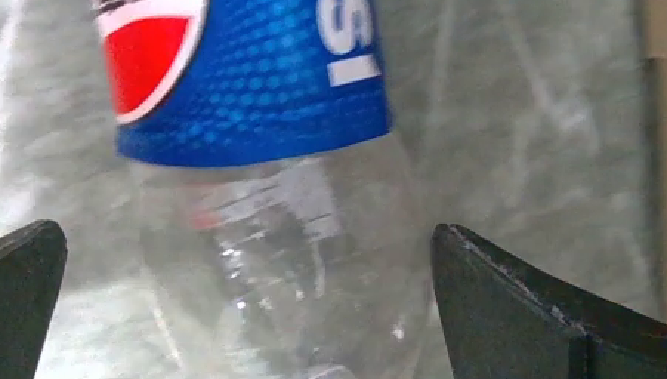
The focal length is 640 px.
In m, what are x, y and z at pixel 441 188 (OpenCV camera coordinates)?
(0.030, 0.000, 0.183)

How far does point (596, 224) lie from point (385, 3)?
0.09 meters

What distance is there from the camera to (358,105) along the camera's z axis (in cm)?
12.3

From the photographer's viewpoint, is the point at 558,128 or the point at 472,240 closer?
the point at 472,240

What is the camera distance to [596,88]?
0.622 ft

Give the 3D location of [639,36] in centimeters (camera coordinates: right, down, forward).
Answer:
(8.7, -4.4, 19.0)

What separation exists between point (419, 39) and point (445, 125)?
0.03 metres

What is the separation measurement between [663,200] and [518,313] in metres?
0.11

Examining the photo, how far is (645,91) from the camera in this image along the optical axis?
0.634ft

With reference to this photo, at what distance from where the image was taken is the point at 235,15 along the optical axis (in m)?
0.11

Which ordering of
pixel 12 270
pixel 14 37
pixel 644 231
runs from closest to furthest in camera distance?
pixel 12 270 → pixel 14 37 → pixel 644 231

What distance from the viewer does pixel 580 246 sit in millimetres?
197

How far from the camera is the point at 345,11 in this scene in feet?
0.39

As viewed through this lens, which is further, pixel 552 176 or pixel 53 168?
pixel 552 176

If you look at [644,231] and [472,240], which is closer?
[472,240]

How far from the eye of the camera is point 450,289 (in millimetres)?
138

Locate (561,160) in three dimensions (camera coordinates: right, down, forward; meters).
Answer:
(0.065, -0.009, 0.191)

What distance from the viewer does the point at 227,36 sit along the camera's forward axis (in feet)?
0.37

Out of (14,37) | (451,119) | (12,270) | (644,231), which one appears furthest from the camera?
(644,231)

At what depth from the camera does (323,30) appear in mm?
117

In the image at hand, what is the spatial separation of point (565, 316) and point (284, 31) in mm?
65

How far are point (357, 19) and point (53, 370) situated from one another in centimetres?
12.0
